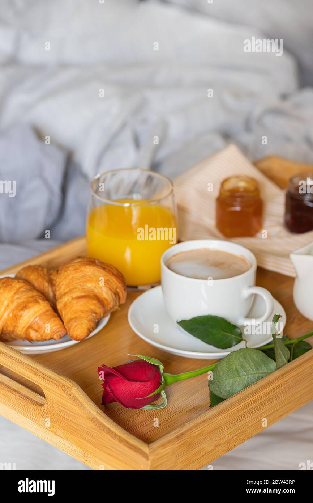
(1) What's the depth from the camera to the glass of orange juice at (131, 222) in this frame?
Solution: 877 mm.
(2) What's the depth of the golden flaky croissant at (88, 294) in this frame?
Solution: 809 mm.
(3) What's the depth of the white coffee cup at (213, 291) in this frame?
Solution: 772 mm.
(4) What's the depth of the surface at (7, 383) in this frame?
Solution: 755 mm.
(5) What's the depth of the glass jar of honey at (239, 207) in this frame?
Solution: 988 mm.
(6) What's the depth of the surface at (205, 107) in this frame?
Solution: 1309 mm.
